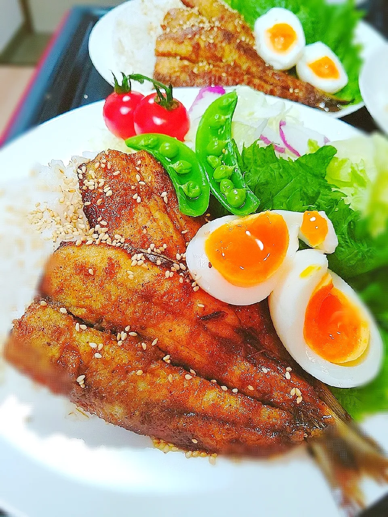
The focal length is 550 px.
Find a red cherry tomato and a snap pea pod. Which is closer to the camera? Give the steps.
Red cherry tomato: at (161, 118), depth ≈ 28.3 cm
Snap pea pod: at (223, 158), depth ≈ 24.9 cm
Comparison: 24.9 < 28.3
Answer: snap pea pod
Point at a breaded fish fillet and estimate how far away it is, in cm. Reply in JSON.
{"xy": [141, 387], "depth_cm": 21.0}
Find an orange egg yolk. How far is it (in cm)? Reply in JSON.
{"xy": [334, 324], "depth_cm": 19.5}
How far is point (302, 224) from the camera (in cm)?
21.2
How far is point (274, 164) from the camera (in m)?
0.254
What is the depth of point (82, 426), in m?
0.221
